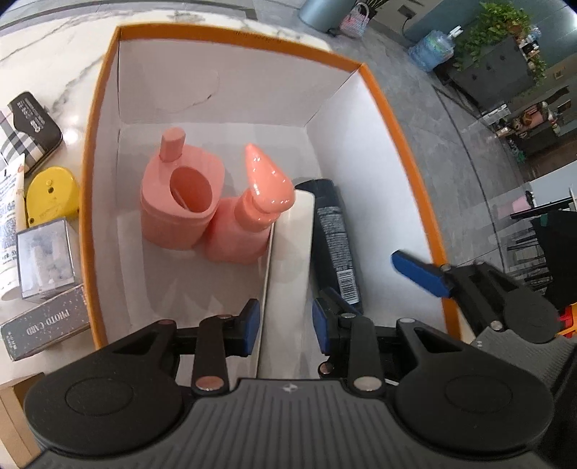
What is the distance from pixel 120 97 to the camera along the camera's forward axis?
16.6 centimetres

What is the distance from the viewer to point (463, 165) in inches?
59.38

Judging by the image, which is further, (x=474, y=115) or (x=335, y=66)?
(x=474, y=115)

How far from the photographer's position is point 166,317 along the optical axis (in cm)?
18.6

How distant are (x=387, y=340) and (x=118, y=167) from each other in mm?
234

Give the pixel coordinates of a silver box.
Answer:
[45, 256]

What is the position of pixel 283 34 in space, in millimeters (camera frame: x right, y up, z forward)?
(-9, 351, 358)

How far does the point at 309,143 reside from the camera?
11.69 inches

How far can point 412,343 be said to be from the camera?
0.246 feet

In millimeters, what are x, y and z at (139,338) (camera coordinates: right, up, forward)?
(-51, -33, 78)

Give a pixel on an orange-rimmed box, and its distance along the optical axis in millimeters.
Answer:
(387,119), 200 millimeters

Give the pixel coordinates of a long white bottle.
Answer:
(290, 260)

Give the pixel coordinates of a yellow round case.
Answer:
(52, 196)

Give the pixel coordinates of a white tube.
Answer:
(11, 231)

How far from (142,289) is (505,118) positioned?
4205 mm

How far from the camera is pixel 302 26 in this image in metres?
1.132

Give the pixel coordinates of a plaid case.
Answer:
(21,144)

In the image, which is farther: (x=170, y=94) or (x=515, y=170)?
(x=515, y=170)

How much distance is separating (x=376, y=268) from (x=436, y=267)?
0.075 meters

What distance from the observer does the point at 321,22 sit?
1.131m

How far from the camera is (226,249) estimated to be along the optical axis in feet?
0.606

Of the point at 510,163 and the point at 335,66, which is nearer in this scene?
the point at 335,66

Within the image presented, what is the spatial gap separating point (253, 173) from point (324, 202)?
0.120 meters
